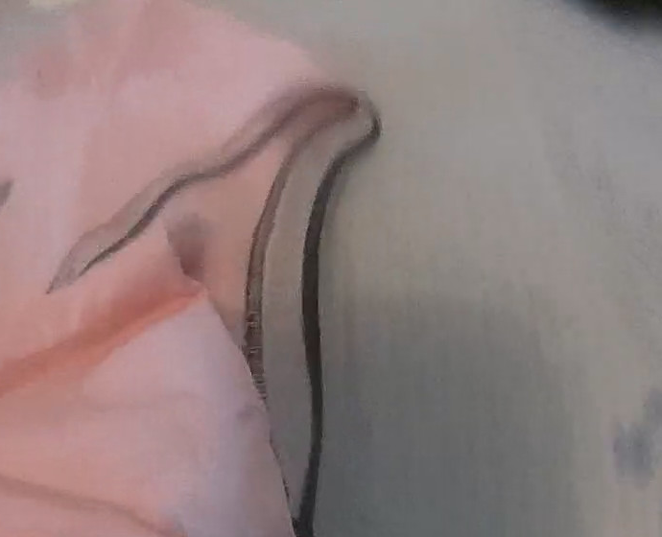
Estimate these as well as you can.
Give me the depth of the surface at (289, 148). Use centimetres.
The surface at (289, 148) sits about 25.6 cm away.

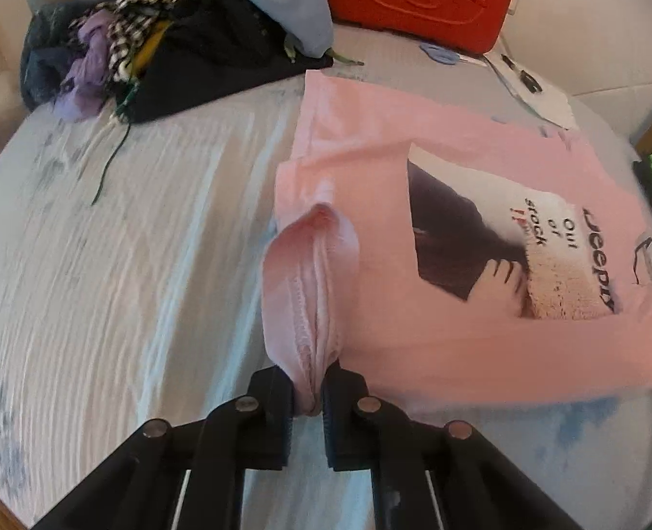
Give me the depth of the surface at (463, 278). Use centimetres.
The surface at (463, 278) sits about 19.3 cm away.

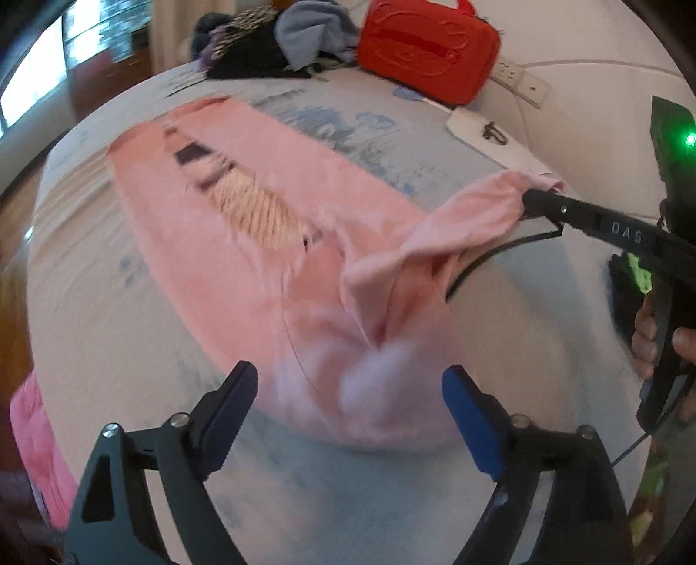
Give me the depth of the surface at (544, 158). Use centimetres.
The surface at (544, 158) sits about 53.2 cm away.

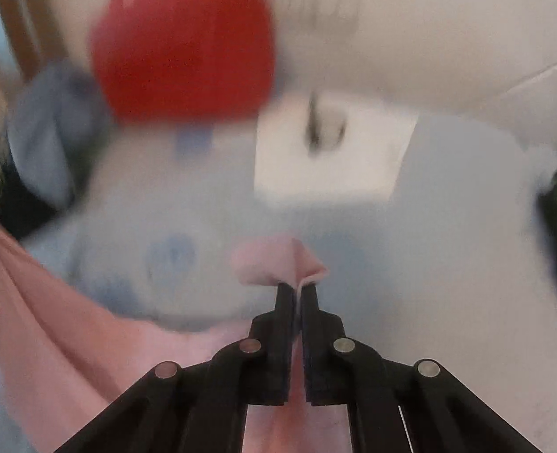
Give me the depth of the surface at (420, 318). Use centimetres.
The surface at (420, 318) sits about 21.0 cm away.

